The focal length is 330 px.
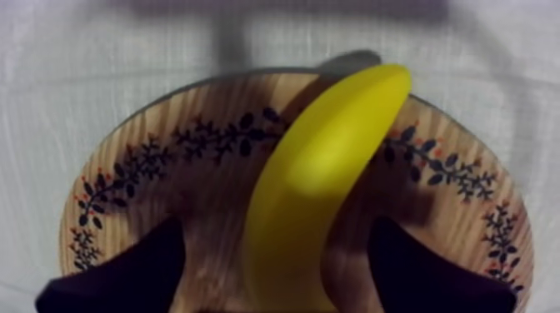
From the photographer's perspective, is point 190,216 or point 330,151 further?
point 190,216

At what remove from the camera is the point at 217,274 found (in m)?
0.162

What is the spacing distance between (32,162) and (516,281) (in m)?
0.299

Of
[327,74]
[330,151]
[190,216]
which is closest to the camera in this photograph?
[330,151]

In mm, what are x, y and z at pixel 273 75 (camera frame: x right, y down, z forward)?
(-6, -33, 125)

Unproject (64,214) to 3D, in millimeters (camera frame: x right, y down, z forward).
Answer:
(-127, 32, 149)

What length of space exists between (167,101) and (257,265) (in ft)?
0.253

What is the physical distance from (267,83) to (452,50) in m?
0.085

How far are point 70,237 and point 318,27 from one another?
0.175 meters

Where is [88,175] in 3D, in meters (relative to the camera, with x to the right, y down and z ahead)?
(-0.102, 0.009, 0.141)

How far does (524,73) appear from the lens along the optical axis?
0.128 m

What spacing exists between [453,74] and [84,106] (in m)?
0.182

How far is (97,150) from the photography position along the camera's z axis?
137 millimetres

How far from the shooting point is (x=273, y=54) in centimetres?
13.2

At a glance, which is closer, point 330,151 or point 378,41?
point 330,151

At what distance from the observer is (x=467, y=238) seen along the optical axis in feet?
0.470

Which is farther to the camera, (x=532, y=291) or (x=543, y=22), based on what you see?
(x=532, y=291)

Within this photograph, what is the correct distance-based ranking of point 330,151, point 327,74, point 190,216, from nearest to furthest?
point 330,151
point 327,74
point 190,216

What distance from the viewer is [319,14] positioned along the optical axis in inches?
5.00

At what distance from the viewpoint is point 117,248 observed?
156mm

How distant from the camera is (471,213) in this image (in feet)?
0.454

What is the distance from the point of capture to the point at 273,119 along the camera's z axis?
5.14 inches

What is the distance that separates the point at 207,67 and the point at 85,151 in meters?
0.083
